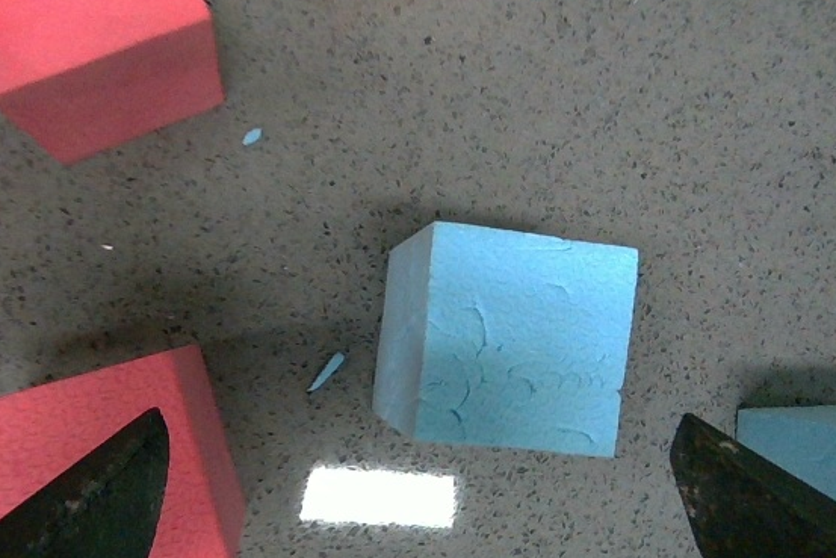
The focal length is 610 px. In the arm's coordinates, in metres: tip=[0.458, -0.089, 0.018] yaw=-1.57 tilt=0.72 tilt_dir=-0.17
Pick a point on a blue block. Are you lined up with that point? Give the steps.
Blue block: pixel (504, 345)
Going straight down, the gripper lands at: (334, 436)
Gap right in the picture ~ 0.038 m
Gap up in the picture ~ 0.024 m
Picture right, in the arm's axes = (cos(yaw), sin(yaw)) = (cos(-1.57), sin(-1.57)) = (0.001, -1.000)
Picture up, in the arm's axes = (-sin(yaw), cos(yaw)) = (1.000, 0.001)
Move = gap right * picture right + gap up * picture up = 0.038 * (0.001, -1.000) + 0.024 * (1.000, 0.001) = (0.024, -0.038) m
New position = tip + move = (0.458, -0.089) + (0.024, -0.038) = (0.482, -0.127) m
Distance to move = sqrt(0.024**2 + (-0.038)**2) = 0.045 m
Lined up (within 0.02 m)? 0.045 >= 0.02, so no
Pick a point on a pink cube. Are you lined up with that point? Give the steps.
Pink cube: pixel (91, 47)
Going straight down, the gripper lands at: (334, 436)
Gap right in the picture ~ -0.073 m
Gap up in the picture ~ 0.094 m
Picture right, in the arm's axes = (cos(yaw), sin(yaw)) = (cos(-1.57), sin(-1.57)) = (0.001, -1.000)
Picture up, in the arm's axes = (-sin(yaw), cos(yaw)) = (1.000, 0.001)
Move = gap right * picture right + gap up * picture up = -0.073 * (0.001, -1.000) + 0.094 * (1.000, 0.001) = (0.094, 0.073) m
New position = tip + move = (0.458, -0.089) + (0.094, 0.073) = (0.552, -0.016) m
Distance to move = sqrt(0.094**2 + 0.073**2) = 0.119 m
Lined up (within 0.02 m)? 0.119 >= 0.02, so no
